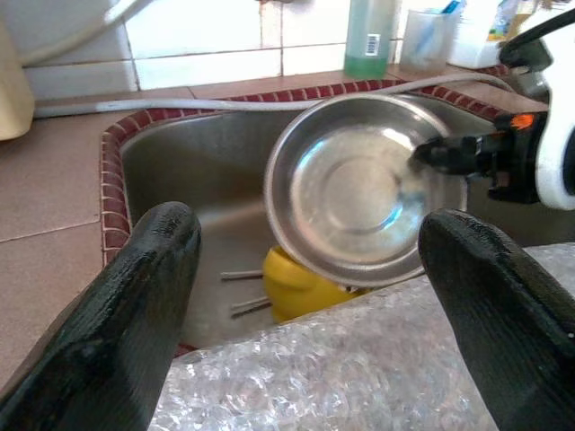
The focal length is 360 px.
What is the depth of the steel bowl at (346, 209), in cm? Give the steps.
Actual size ≈ 15.3 cm
Edge pixels: (308, 267), (416, 106)
Size in pixels = sqrt((416 - 308)^2 + (267 - 106)^2) = 194 px
Depth = focal length * actual size / size in pixels = 360 * 15.3 / 194 = 28.4 cm
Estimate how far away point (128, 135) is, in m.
0.36
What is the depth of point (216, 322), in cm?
35.0
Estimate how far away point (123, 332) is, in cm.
5.9
